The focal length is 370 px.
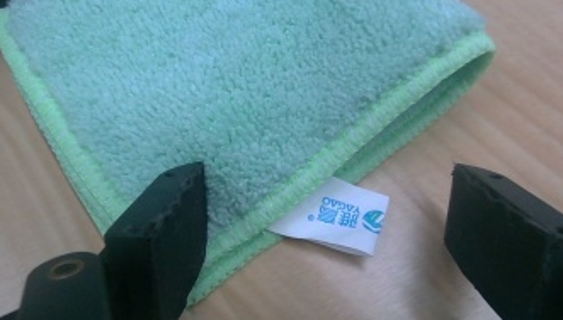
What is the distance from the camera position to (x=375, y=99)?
0.298 feet

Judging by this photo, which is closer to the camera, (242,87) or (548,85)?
(242,87)

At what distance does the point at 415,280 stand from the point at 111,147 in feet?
0.293

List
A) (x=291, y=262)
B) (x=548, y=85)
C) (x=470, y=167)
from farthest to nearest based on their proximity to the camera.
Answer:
(x=548, y=85), (x=291, y=262), (x=470, y=167)

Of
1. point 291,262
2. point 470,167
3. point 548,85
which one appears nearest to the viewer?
point 470,167

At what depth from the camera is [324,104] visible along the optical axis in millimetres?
93

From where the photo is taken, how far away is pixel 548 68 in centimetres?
12.9

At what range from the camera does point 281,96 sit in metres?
0.096

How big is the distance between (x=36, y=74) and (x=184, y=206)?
0.234 ft

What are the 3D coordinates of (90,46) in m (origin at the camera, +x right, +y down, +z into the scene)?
(-0.056, -0.033, 0.111)

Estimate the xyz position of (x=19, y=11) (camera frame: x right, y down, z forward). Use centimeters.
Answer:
(-8.3, -4.7, 12.0)

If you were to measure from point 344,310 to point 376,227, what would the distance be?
0.024m

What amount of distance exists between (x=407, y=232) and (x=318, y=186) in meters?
0.032

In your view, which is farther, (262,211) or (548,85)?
(548,85)

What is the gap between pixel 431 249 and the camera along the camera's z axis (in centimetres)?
10.3

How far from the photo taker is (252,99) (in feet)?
0.317

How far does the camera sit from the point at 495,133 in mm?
119

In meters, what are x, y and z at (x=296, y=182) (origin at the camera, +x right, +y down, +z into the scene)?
(0.004, 0.006, 0.091)

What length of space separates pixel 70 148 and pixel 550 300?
113 mm

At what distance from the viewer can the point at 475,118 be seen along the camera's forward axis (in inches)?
4.80

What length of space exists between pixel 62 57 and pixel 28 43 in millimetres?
13

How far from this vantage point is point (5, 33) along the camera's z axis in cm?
11.8
